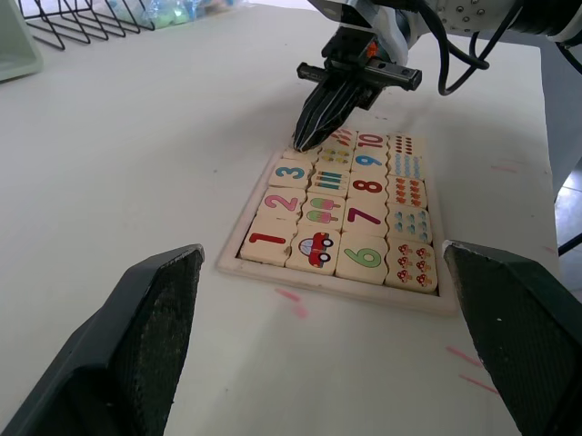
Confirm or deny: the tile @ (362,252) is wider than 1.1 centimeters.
Yep.
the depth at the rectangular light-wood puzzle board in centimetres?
23.4 centimeters.
